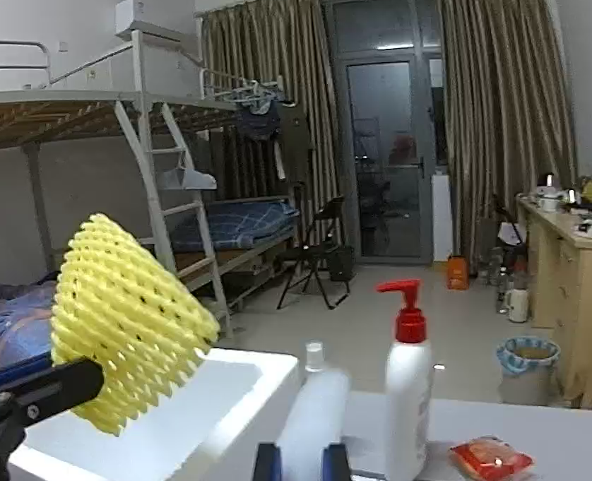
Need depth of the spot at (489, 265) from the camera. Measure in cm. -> 318
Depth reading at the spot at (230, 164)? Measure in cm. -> 423
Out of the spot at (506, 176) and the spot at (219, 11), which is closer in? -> spot at (506, 176)
